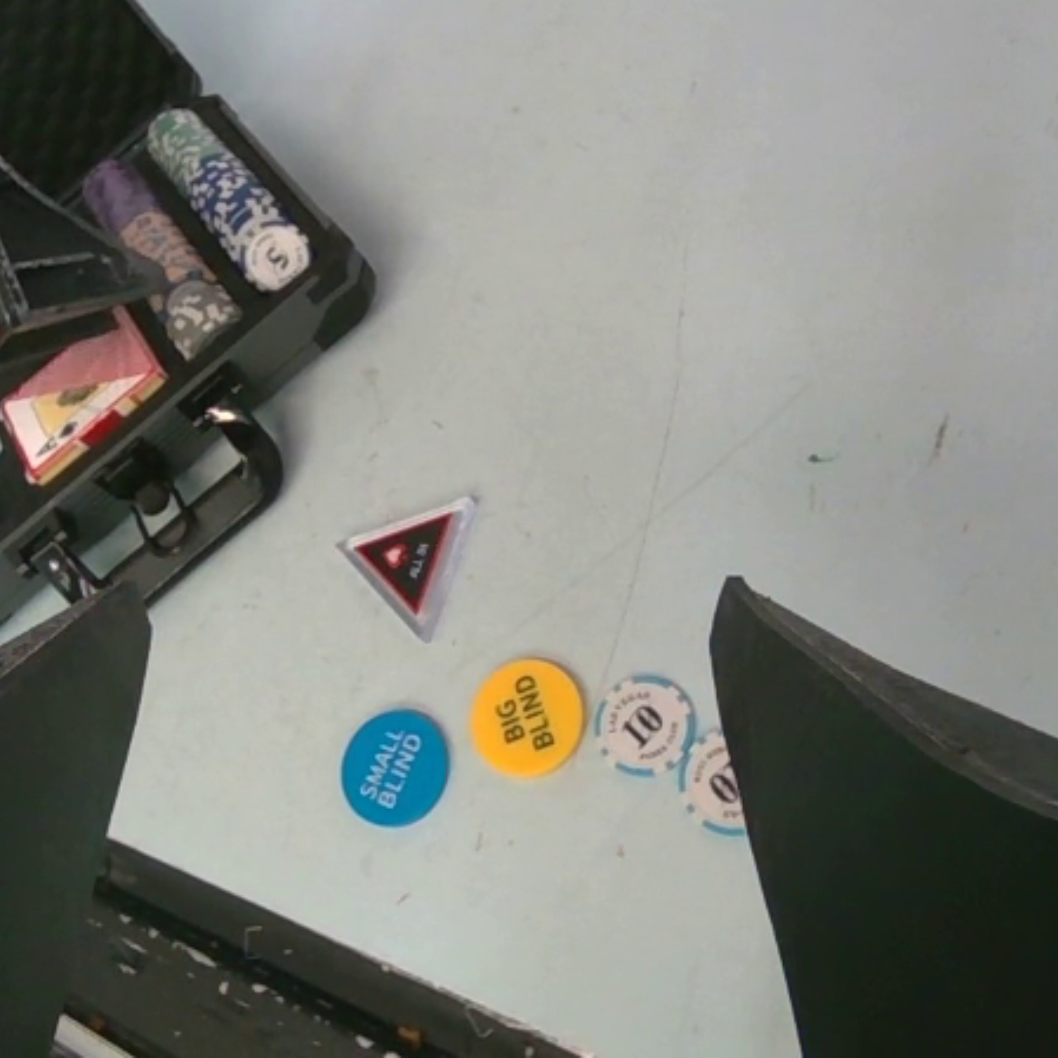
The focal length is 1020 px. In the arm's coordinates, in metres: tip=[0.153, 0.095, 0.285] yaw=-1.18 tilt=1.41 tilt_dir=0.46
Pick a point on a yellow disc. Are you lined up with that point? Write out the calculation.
Yellow disc: at (526, 717)
Spot straight below the gripper: (735, 868)
Offset right in the picture ≈ -0.077 m
Offset up in the picture ≈ 0.065 m
Picture right, in the arm's axes = (cos(yaw), sin(yaw)) = (cos(-1.18), sin(-1.18)) = (0.381, -0.925)
Picture up, in the arm's axes = (-sin(yaw), cos(yaw)) = (0.925, 0.381)
Move = offset right × picture right + offset up × picture up = -0.077 × (0.381, -0.925) + 0.065 × (0.925, 0.381) = (0.031, 0.096) m
Target = tip + move = (0.153, 0.095) + (0.031, 0.096) = (0.184, 0.191) m
Length of the move = √(0.031² + 0.096²) = 0.101 m
Lined up (within 0.02 m)? 0.101 ≥ 0.02, so no
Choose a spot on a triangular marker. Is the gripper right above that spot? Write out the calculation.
Triangular marker: at (401, 552)
Spot straight below the gripper: (735, 868)
Offset right in the picture ≈ -0.136 m
Offset up in the picture ≈ 0.155 m
Picture right, in the arm's axes = (cos(yaw), sin(yaw)) = (cos(-1.18), sin(-1.18)) = (0.381, -0.925)
Picture up, in the arm's axes = (-sin(yaw), cos(yaw)) = (0.925, 0.381)
Move = offset right × picture right + offset up × picture up = -0.136 × (0.381, -0.925) + 0.155 × (0.925, 0.381) = (0.092, 0.185) m
Target = tip + move = (0.153, 0.095) + (0.092, 0.185) = (0.245, 0.280) m
Length of the move = √(0.092² + 0.185²) = 0.207 m
Lined up (within 0.02 m)? 0.207 ≥ 0.02, so no
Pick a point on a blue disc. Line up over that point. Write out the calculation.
Blue disc: at (394, 757)
Spot straight below the gripper: (735, 868)
Offset right in the picture ≈ -0.139 m
Offset up in the picture ≈ 0.055 m
Picture right, in the arm's axes = (cos(yaw), sin(yaw)) = (cos(-1.18), sin(-1.18)) = (0.381, -0.925)
Picture up, in the arm's axes = (-sin(yaw), cos(yaw)) = (0.925, 0.381)
Move = offset right × picture right + offset up × picture up = -0.139 × (0.381, -0.925) + 0.055 × (0.925, 0.381) = (-0.002, 0.150) m
Target = tip + move = (0.153, 0.095) + (-0.002, 0.150) = (0.151, 0.245) m
Length of the move = √((-0.002)² + 0.150²) = 0.150 m
Lined up to begin with (within 0.02 m)? 0.150 ≥ 0.02, so no
